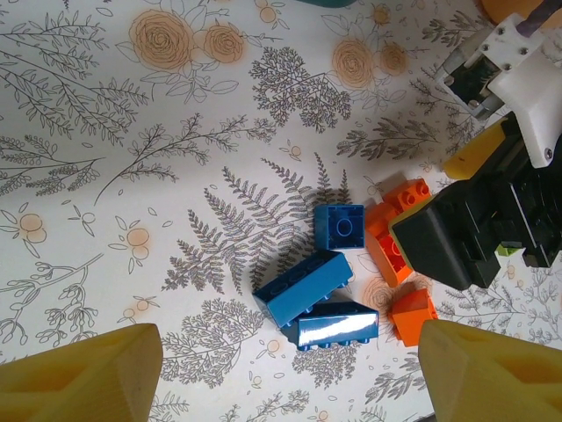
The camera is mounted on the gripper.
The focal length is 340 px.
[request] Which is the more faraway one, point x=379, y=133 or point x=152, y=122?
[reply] point x=379, y=133
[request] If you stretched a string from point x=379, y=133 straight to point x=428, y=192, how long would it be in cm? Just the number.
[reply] 6.3
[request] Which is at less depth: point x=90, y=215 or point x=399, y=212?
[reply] point x=90, y=215
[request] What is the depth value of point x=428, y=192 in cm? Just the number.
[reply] 27.9
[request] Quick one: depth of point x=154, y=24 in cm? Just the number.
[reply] 22.1
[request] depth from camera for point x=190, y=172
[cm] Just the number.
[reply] 22.9
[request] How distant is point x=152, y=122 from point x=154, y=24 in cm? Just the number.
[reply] 6.5
